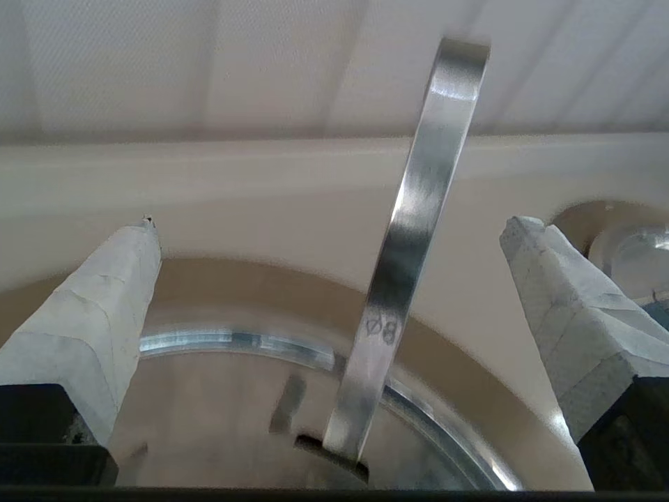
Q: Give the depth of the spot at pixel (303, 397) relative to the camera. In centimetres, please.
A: 17.7
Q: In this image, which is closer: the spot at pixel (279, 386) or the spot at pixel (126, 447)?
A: spot at pixel (126, 447)
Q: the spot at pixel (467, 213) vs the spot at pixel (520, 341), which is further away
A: spot at pixel (467, 213)
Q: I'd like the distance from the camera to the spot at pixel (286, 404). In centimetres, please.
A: 17.3
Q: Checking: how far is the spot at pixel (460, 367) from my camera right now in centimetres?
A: 20.6
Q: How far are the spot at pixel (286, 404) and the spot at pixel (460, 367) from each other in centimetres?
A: 8.1
